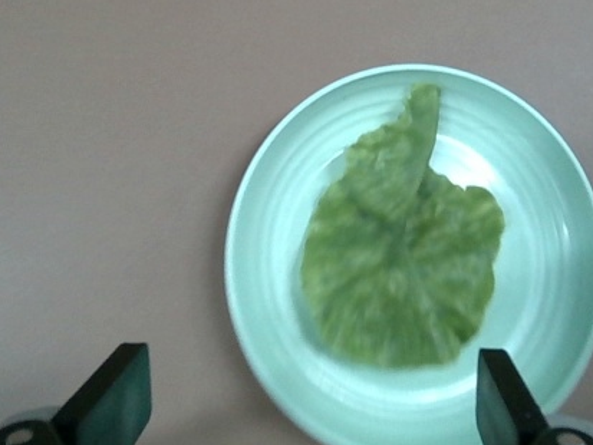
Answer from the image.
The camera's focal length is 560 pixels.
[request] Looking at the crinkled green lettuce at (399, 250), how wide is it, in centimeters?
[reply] 10.0 centimeters
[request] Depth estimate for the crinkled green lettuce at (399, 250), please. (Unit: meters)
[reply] 0.285 meters
